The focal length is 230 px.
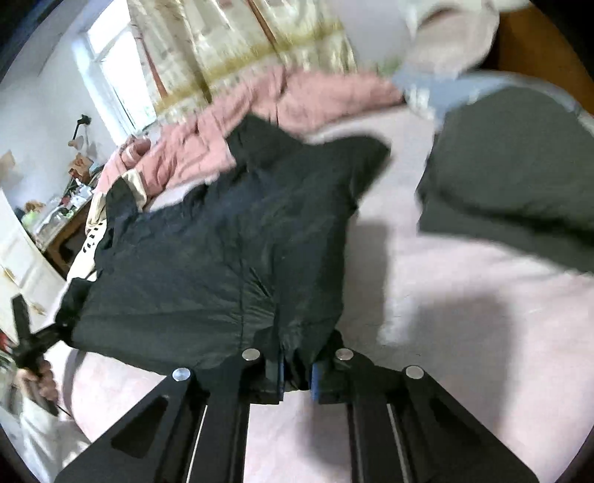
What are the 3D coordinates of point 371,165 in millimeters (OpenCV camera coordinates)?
(102, -115, 285)

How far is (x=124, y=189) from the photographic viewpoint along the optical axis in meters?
0.61

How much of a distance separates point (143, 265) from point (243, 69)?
3.683 ft

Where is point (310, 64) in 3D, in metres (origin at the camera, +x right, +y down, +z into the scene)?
(0.070, -0.951, 0.883)

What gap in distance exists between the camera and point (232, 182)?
0.42 meters

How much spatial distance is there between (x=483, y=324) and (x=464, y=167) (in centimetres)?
12.9

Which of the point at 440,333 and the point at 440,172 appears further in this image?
the point at 440,172

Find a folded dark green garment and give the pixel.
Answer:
(520, 178)

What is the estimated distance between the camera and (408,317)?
0.14 m

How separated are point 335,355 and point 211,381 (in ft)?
0.16

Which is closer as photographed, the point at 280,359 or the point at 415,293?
the point at 280,359

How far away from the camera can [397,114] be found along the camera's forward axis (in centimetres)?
45.1

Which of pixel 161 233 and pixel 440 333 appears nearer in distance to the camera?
pixel 440 333

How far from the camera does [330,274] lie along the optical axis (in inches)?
5.65

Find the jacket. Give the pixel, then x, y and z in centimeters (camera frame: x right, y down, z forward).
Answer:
[223, 253], at (-8.2, 0.3, 24.9)

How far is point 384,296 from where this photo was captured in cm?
15.9

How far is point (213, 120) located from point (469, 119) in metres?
0.79

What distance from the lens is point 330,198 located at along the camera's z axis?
0.22 meters

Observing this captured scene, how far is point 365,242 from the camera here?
209 millimetres
